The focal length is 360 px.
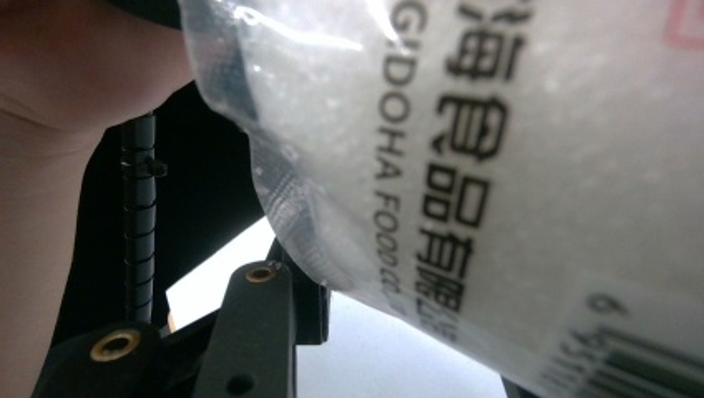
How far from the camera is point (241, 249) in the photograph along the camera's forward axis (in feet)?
1.298

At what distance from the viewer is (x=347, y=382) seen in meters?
0.242

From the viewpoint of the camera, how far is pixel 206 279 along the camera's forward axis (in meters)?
0.381

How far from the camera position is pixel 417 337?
0.245 metres

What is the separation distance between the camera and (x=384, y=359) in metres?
0.243

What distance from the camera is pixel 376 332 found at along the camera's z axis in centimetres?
26.0

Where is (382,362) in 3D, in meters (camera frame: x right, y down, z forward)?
(0.021, 0.110, 0.242)

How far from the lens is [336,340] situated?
0.269 m

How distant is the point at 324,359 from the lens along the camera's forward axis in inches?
10.31

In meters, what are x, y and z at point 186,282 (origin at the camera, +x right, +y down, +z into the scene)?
(-0.178, 0.091, 0.389)

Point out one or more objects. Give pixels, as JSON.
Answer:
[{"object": "printed bag", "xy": [500, 166]}]
